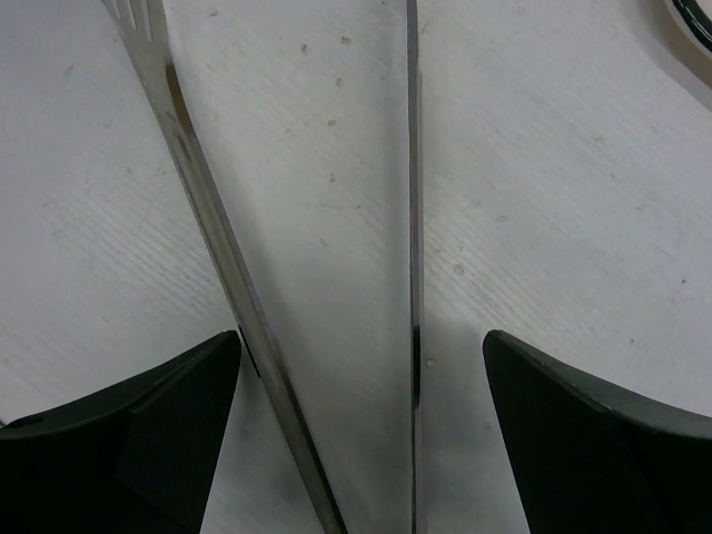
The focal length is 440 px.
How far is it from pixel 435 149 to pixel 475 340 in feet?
0.236

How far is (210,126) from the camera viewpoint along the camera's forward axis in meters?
0.160

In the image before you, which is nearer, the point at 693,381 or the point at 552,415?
the point at 552,415

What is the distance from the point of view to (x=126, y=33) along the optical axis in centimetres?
16.1

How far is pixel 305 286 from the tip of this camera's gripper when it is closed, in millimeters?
26

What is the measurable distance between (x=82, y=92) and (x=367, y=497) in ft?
0.596

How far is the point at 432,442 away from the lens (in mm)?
159

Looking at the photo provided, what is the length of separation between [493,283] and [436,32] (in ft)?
0.315

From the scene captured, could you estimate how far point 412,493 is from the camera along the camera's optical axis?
15.8 centimetres

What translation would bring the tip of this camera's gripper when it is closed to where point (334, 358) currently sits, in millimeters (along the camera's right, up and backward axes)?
(-10, -13, -9)

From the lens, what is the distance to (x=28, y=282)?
0.157m

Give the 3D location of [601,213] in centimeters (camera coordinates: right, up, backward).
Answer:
(8.8, 2.3, -16.2)

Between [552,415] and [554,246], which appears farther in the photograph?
[554,246]

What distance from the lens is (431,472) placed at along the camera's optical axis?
0.158 meters

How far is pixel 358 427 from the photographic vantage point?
0.158m

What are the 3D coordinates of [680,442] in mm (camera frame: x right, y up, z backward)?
(45, -24, -62)

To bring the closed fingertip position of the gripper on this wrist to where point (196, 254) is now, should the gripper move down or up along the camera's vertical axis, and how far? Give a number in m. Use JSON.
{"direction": "up", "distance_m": 0.025}

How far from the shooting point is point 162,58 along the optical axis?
0.527 ft

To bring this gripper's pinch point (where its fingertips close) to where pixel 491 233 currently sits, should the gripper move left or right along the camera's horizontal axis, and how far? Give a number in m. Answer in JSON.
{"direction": "right", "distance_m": 0.048}

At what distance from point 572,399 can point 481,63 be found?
0.128 metres

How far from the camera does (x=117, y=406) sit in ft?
0.270

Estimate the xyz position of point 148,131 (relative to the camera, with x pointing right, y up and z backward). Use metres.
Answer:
(-0.080, 0.052, -0.160)

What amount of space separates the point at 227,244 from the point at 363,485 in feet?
0.330

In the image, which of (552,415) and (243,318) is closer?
(552,415)

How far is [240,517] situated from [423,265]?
0.369 ft
